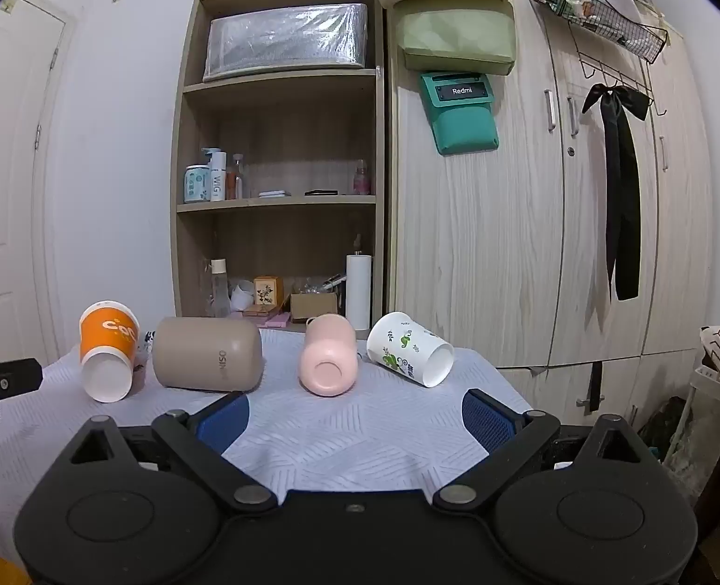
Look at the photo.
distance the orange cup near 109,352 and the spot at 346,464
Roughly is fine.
250 mm
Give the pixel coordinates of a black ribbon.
620,179
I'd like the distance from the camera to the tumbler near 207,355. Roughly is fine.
299 mm
